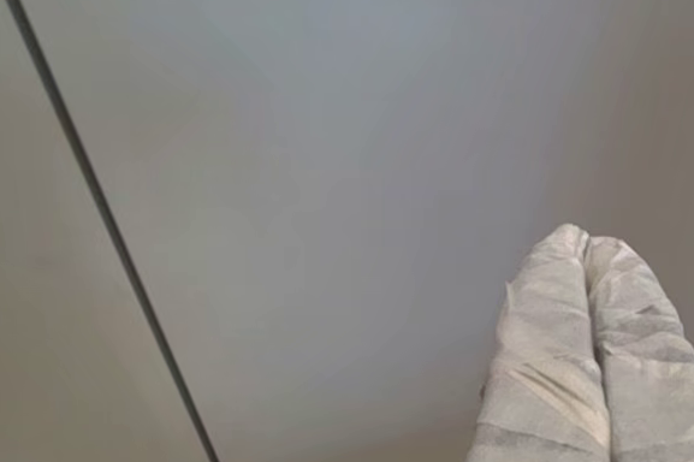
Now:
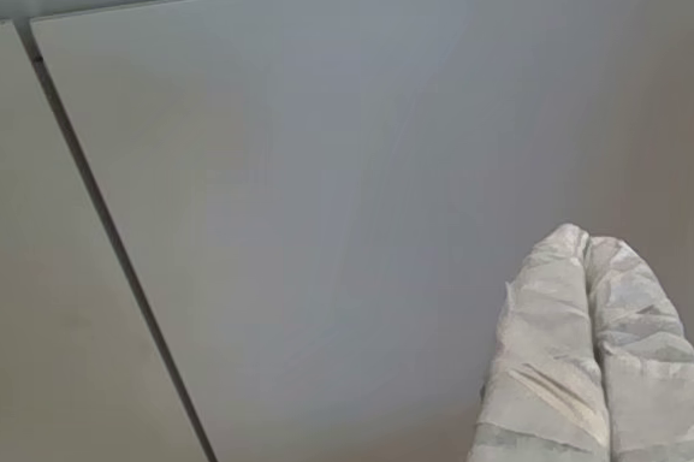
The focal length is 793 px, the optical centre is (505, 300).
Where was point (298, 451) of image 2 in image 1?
[289, 416]
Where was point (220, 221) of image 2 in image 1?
[202, 158]
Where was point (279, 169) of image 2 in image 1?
[265, 100]
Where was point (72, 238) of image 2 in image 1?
[43, 172]
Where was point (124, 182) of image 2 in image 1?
[98, 110]
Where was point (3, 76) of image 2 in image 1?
out of view
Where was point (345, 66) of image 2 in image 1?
out of view
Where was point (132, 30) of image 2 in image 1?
out of view
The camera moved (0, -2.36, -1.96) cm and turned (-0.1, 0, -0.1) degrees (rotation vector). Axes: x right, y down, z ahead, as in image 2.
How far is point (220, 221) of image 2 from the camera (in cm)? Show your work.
In image 1: (202, 158)
Lens distortion: small
Without the rotation = (202, 158) rotated by (0.1, 0, 0.1) degrees = (202, 156)
Disparity in y = 156 − 221 = -65 px
Pixels from centre = 156 − 300 = -144 px
Depth = (focal length × move down − pixels from centre × move ahead) / disparity = (793 × (-2.36) − (-144) × (-1.96)) / (-65) = (-1871.48 − 282.24) / (-65) = -2153.72 / (-65) = 33.1 cm
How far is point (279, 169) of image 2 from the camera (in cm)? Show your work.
In image 1: (265, 100)
Lens distortion: small
Without the rotation = (265, 100) rotated by (0.1, 0, 0.1) degrees = (265, 98)
Disparity in y = 98 − 169 = -71 px
Pixels from centre = 98 − 300 = -202 px
Depth = (focal length × move down − pixels from centre × move ahead) / disparity = (793 × (-2.36) − (-202) × (-1.96)) / (-71) = (-1871.48 − 395.92) / (-71) = -2267.4 / (-71) = 31.9 cm
